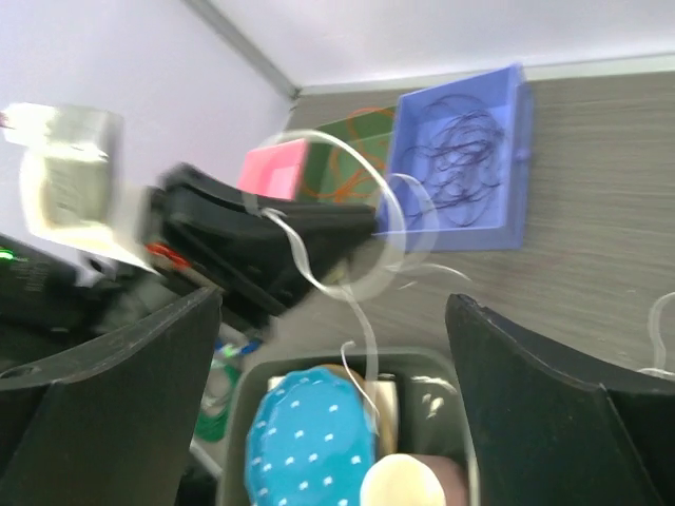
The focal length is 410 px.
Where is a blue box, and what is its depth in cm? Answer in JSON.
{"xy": [517, 158], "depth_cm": 49.2}
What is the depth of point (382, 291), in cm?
59.2
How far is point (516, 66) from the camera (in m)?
0.505
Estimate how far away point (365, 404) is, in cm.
46.5
